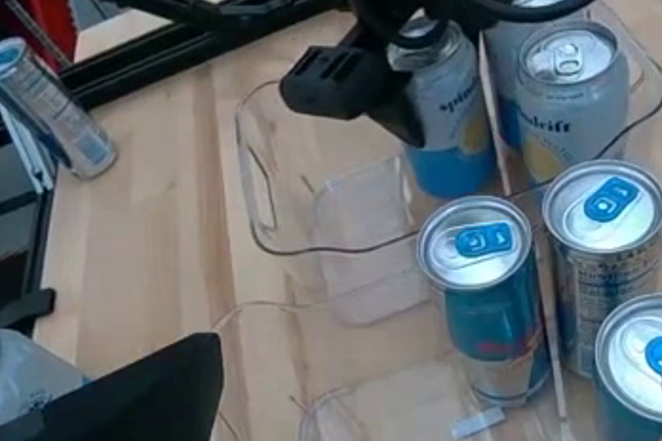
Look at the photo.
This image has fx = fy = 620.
Q: How far left or right of the fingertips is the silver-topped soda can at <603, 200> (centimeters)? Round it. Reply in plain English.
A: The side-to-side move that centers the gripper on the silver-topped soda can at <603, 200> is 8 centimetres to the right.
Q: Range to the silver-topped soda can at <603, 200> (centimeters)? Round it. Reply in plain English.
A: The distance from the camera to the silver-topped soda can at <603, 200> is 27 centimetres.
